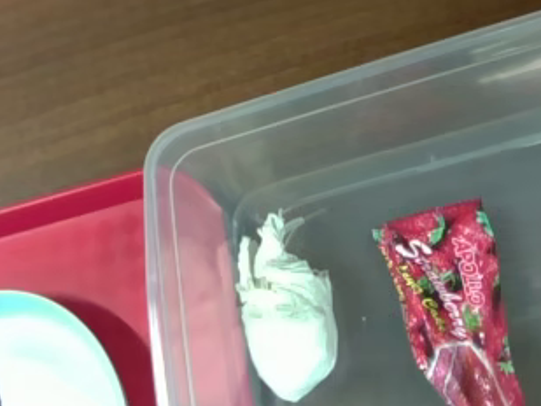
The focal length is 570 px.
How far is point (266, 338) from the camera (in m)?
0.269
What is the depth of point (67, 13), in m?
0.434
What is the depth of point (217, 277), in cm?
27.9
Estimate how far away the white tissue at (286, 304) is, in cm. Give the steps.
Physical size ~ 9.0 cm
Opposite edges: (271, 214), (302, 395)
Apparent size = sqrt((302 - 271)**2 + (395 - 214)**2) = 184 px
Distance from the camera = focal length * physical size / apparent size = 570 * 9.0 / 184 = 27.9 cm
